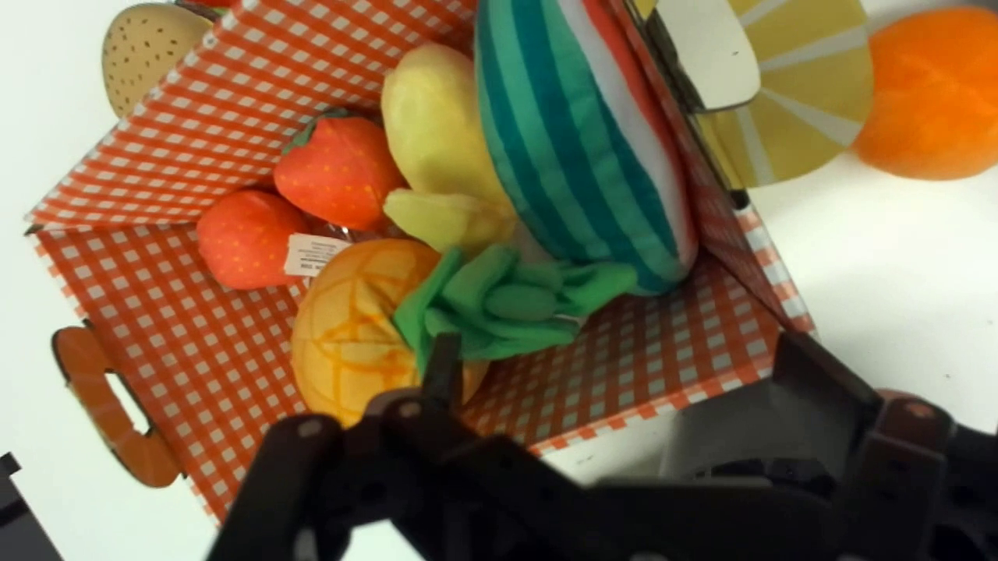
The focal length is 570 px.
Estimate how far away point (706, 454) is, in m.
0.206
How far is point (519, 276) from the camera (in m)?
0.190
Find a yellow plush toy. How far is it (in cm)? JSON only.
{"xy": [455, 213], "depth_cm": 20.8}
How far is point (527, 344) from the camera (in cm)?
19.4
